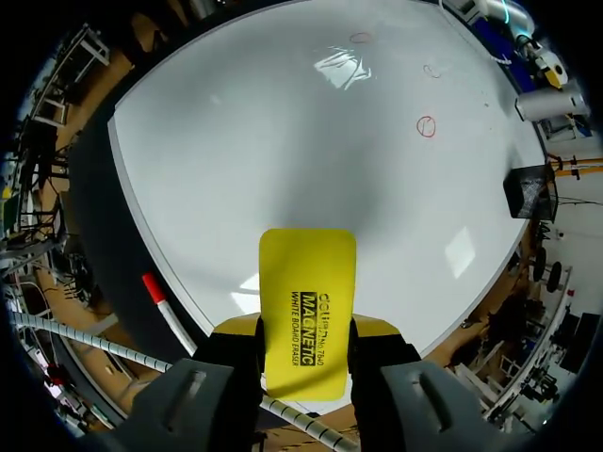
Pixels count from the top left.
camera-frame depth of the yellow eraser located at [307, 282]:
8.9 cm.
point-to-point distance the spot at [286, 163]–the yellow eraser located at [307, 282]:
12.8 cm.
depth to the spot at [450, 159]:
19.1 cm.
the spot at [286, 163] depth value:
18.1 cm.
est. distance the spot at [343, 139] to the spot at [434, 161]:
11.6 cm.
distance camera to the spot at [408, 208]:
19.1 cm.
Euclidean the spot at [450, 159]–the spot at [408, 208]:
10.0 cm.
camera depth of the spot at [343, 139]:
18.3 cm.
